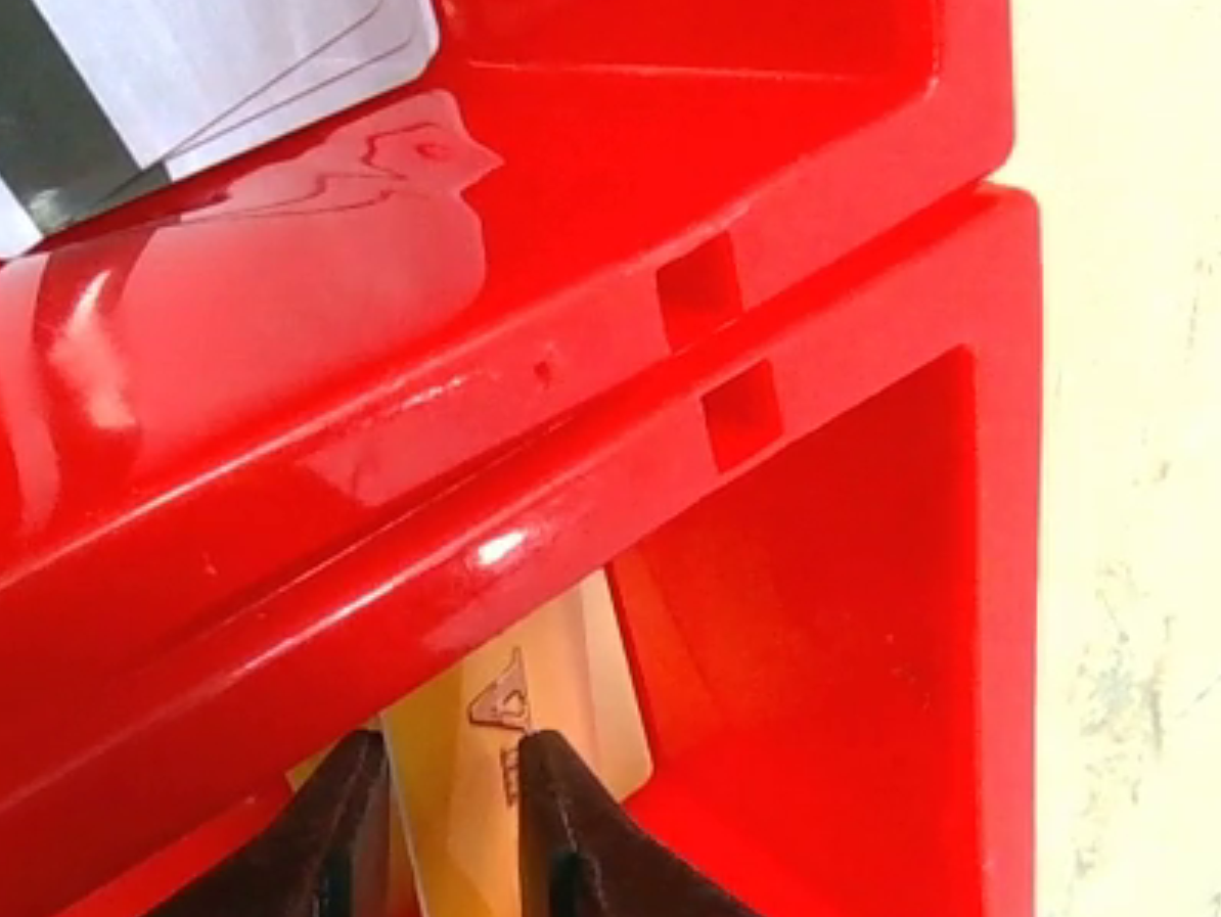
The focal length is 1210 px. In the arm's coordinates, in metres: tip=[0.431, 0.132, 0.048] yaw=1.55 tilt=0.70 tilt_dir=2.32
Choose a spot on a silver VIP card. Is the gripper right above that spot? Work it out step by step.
Silver VIP card: pixel (69, 38)
Spot straight below the gripper: (437, 738)
Error right in the image ≈ -0.031 m
Error up in the image ≈ 0.080 m
Image right, in the arm's axes = (cos(yaw), sin(yaw)) = (cos(1.55), sin(1.55)) = (0.021, 1.000)
Image up, in the arm's axes = (-sin(yaw), cos(yaw)) = (-1.000, 0.021)
Move = error right × image right + error up × image up = -0.031 × (0.021, 1.000) + 0.080 × (-1.000, 0.021) = (-0.081, -0.029) m
Goal = tip + move = (0.431, 0.132) + (-0.081, -0.029) = (0.350, 0.103) m
Length of the move = √((-0.081)² + (-0.029)²) = 0.086 m
Lined up (within 0.02 m)? 0.086 ≥ 0.02, so no
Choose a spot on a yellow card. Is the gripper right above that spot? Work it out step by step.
Yellow card: pixel (553, 670)
Spot straight below the gripper: (437, 738)
Error right in the image ≈ 0.026 m
Error up in the image ≈ -0.001 m
Image right, in the arm's axes = (cos(yaw), sin(yaw)) = (cos(1.55), sin(1.55)) = (0.021, 1.000)
Image up, in the arm's axes = (-sin(yaw), cos(yaw)) = (-1.000, 0.021)
Move = error right × image right + error up × image up = 0.026 × (0.021, 1.000) + (-0.001) × (-1.000, 0.021) = (0.002, 0.026) m
Goal = tip + move = (0.431, 0.132) + (0.002, 0.026) = (0.433, 0.158) m
Length of the move = √(0.002² + 0.026²) = 0.026 m
Lined up (within 0.02 m)? 0.026 ≥ 0.02, so no
